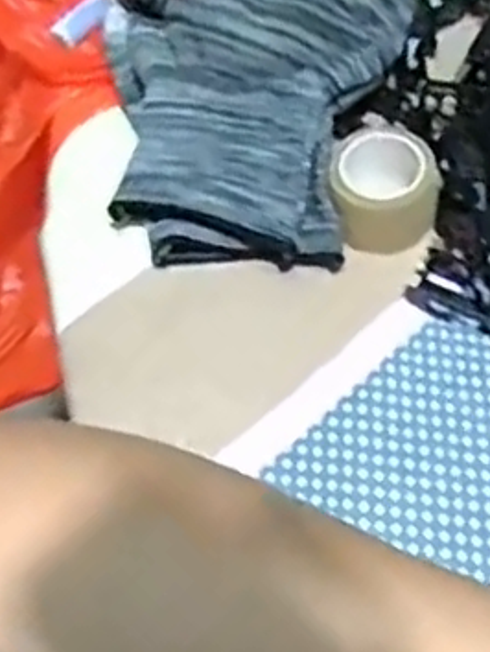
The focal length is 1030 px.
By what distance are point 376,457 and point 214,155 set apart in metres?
0.12

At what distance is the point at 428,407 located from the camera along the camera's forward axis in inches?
13.00

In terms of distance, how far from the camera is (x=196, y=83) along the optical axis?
0.38m

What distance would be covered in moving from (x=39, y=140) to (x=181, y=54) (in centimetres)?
7.6

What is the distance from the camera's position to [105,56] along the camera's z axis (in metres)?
0.40

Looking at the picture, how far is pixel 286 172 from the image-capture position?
351 millimetres

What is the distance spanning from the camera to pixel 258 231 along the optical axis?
350 mm

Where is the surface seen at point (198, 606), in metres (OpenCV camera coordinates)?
(-0.011, 0.068, 0.247)

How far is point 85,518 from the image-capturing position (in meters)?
0.26

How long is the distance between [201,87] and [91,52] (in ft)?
0.21

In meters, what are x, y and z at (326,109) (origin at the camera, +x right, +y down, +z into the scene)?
(0.029, -0.075, 0.358)

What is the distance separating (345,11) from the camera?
1.221 feet

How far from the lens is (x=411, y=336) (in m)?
0.34

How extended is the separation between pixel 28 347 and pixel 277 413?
0.456 feet

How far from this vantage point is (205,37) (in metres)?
0.38

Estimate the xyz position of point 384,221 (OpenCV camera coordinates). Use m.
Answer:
(0.048, -0.035, 0.349)

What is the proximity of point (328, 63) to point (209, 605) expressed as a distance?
19.7 cm
